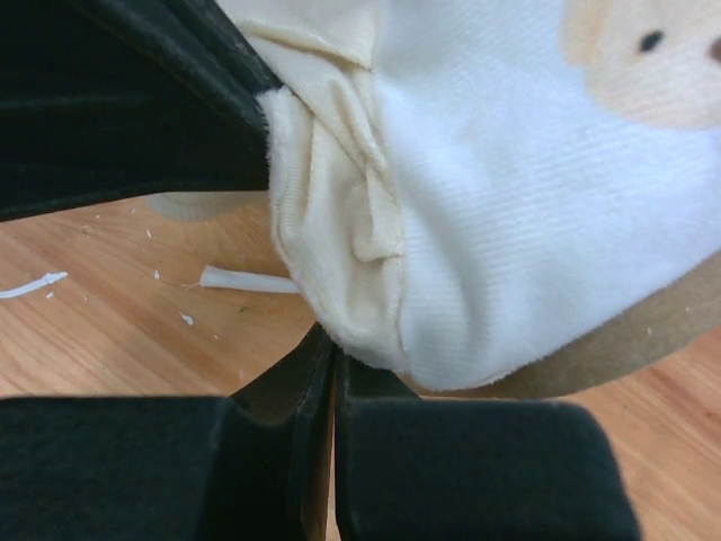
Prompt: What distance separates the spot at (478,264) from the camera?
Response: 78 millimeters

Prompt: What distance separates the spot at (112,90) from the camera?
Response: 70 millimeters

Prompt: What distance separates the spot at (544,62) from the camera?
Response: 73 millimeters

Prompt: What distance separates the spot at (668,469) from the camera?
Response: 242 millimeters

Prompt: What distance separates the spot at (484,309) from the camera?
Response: 79 millimeters

